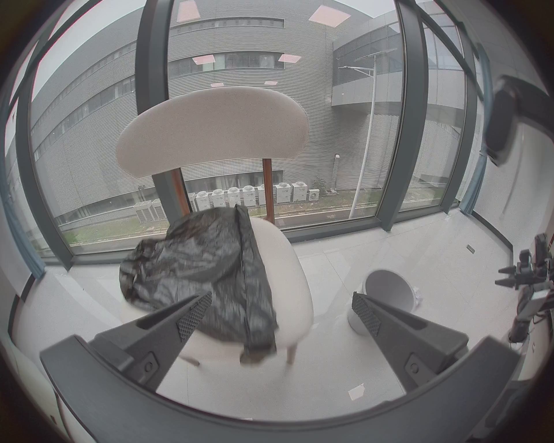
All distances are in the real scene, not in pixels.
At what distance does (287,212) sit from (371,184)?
69.0 centimetres

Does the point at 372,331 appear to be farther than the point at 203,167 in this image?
No

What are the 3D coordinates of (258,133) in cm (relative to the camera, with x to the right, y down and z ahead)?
(-4.2, -19.5, 30.1)

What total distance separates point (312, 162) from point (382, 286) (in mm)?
728

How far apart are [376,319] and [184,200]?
1.819ft

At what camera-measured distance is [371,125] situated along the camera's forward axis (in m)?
0.764

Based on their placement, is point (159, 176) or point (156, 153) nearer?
point (156, 153)

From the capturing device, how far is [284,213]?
0.946 meters

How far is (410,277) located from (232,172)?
1.232 meters

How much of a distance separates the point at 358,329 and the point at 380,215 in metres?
0.975

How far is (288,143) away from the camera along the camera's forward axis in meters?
0.324

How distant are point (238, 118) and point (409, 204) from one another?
1772 millimetres

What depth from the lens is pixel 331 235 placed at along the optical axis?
3.427 ft

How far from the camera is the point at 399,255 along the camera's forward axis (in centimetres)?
87.7

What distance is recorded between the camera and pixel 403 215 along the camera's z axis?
121.8cm

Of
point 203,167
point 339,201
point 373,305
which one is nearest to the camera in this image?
point 373,305

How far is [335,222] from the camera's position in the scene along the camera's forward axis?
1.090m

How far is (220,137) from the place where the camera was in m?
0.295

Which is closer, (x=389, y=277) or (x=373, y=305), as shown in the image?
(x=373, y=305)

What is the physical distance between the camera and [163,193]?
0.557 meters

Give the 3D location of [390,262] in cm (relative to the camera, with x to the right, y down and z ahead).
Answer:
(74.8, 26.8, 83.2)

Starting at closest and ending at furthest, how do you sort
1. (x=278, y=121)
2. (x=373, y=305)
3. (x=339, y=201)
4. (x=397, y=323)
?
(x=397, y=323) → (x=373, y=305) → (x=278, y=121) → (x=339, y=201)

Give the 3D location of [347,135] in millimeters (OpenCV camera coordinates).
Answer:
(421, -520, 775)
